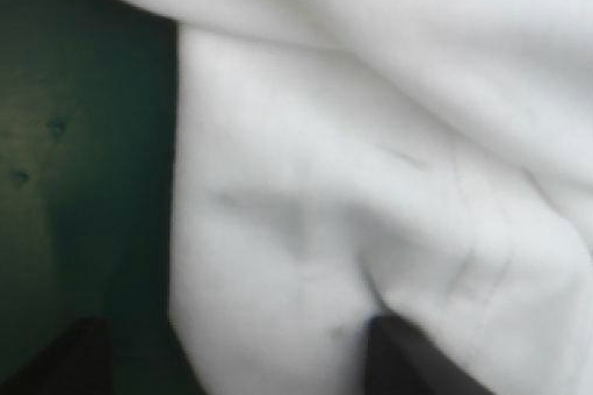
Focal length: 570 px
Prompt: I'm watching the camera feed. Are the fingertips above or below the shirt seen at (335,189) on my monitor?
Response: Below.

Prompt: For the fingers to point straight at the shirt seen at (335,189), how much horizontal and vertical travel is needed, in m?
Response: 0.017 meters to the right; 0.037 meters up.

